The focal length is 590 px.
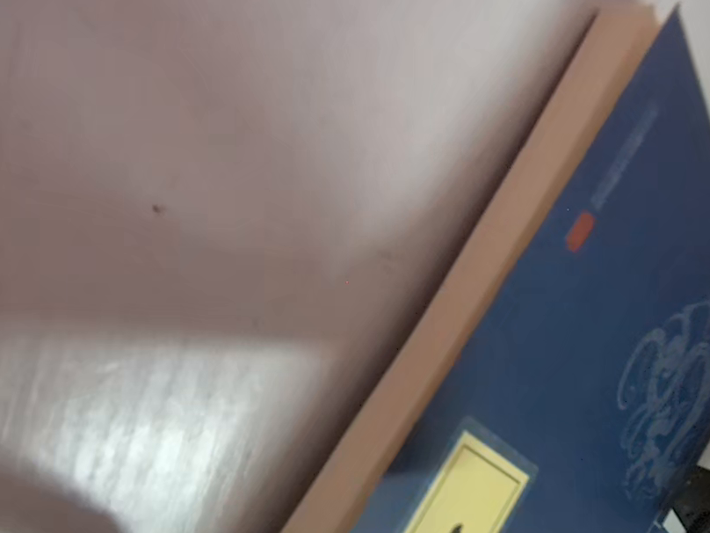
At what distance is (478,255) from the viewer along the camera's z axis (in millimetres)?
107

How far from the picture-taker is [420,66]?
93 mm

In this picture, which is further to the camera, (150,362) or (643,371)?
(643,371)

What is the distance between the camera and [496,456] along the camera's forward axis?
0.391ft

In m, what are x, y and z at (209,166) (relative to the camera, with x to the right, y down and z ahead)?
(-0.020, -0.013, 0.078)

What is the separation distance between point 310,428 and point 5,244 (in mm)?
60

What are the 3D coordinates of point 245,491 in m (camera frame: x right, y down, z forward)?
(-0.019, 0.037, 0.103)

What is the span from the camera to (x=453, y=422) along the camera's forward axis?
10.8 cm

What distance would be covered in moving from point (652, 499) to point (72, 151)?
0.617 feet

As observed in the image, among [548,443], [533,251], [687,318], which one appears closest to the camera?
[533,251]

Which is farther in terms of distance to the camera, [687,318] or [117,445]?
[687,318]

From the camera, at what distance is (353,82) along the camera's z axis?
0.09 metres

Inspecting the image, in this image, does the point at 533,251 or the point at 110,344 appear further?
the point at 533,251

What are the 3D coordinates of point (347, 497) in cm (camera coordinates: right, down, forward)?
(-0.1, 3.6, 9.9)

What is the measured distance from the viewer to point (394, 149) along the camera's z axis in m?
0.10

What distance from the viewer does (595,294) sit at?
123mm

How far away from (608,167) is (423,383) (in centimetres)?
5.1

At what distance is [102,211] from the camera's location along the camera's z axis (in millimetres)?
72

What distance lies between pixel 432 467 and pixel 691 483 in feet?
0.46

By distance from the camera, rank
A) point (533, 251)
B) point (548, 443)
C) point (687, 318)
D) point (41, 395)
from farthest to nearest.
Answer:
point (687, 318)
point (548, 443)
point (533, 251)
point (41, 395)

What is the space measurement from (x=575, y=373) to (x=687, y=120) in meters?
0.05

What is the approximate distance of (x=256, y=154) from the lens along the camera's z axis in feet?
0.27
